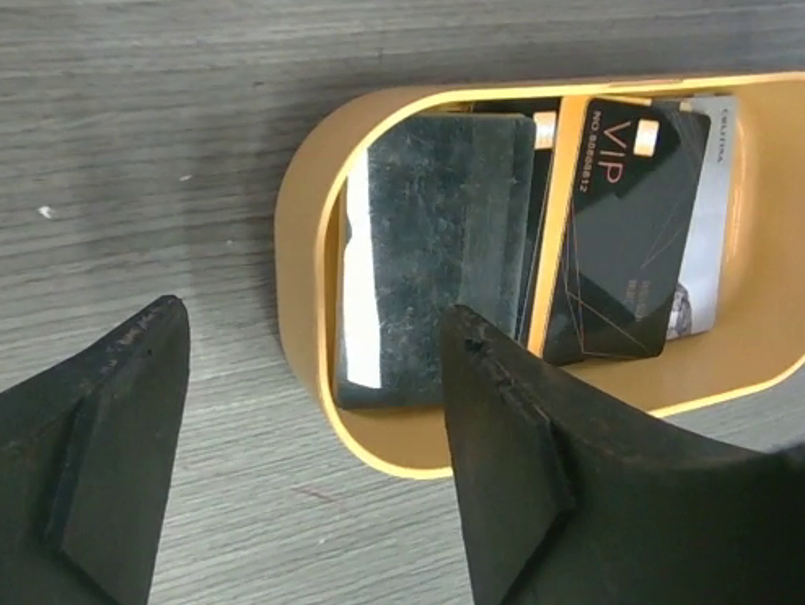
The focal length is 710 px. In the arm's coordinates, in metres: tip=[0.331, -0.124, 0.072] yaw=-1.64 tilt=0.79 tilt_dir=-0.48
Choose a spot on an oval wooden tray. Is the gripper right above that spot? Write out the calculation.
Oval wooden tray: pixel (303, 240)
Going straight down, the gripper lands at: (241, 261)
Gap right in the image: about 0.005 m
Gap up in the image: about 0.012 m
Image right, in the arm's axes = (cos(yaw), sin(yaw)) = (cos(-1.64), sin(-1.64)) = (-0.069, -0.998)
Image up, in the arm's axes = (-sin(yaw), cos(yaw)) = (0.998, -0.069)
Move = gap right * image right + gap up * image up = 0.005 * (-0.069, -0.998) + 0.012 * (0.998, -0.069) = (0.012, -0.006) m
Goal = tip + move = (0.331, -0.124) + (0.012, -0.006) = (0.343, -0.130) m
Length of the move = sqrt(0.012^2 + (-0.006)^2) = 0.013 m
Lined up (within 0.02 m)? 0.013 < 0.02, so yes
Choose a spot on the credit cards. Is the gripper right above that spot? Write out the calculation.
Credit cards: pixel (626, 224)
Going straight down, the gripper lands at: (241, 261)
Gap right in the image: about 0.125 m
Gap up in the image: about 0.007 m
Image right, in the arm's axes = (cos(yaw), sin(yaw)) = (cos(-1.64), sin(-1.64)) = (-0.069, -0.998)
Image up, in the arm's axes = (-sin(yaw), cos(yaw)) = (0.998, -0.069)
Move = gap right * image right + gap up * image up = 0.125 * (-0.069, -0.998) + 0.007 * (0.998, -0.069) = (-0.002, -0.125) m
Goal = tip + move = (0.331, -0.124) + (-0.002, -0.125) = (0.329, -0.249) m
Length of the move = sqrt((-0.002)^2 + (-0.125)^2) = 0.125 m
Lined up (within 0.02 m)? 0.125 >= 0.02, so no
